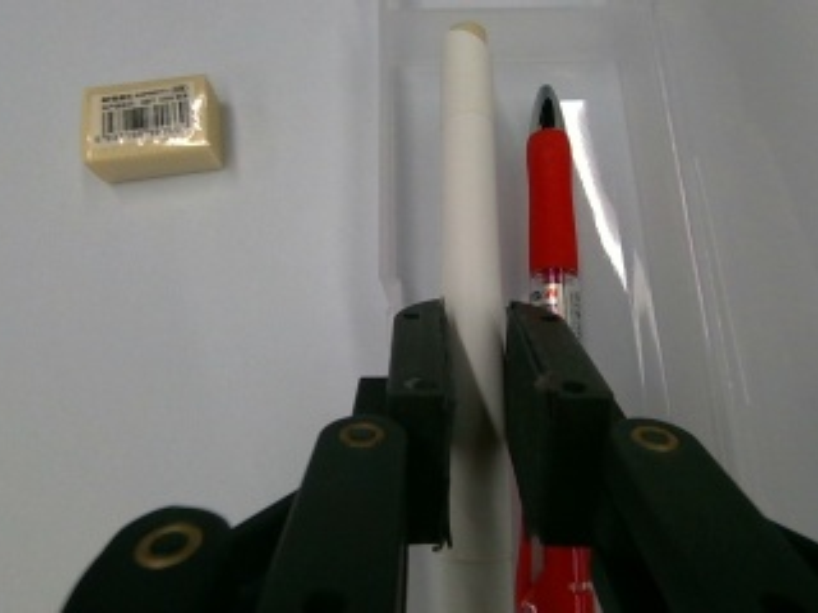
longest extent of the small cream eraser at (149, 121) ... 3.4 centimeters
closer one (the red pen at (553, 568), the small cream eraser at (149, 121)) ... The red pen
true width of the small cream eraser at (149, 121) ... 2.4 centimeters
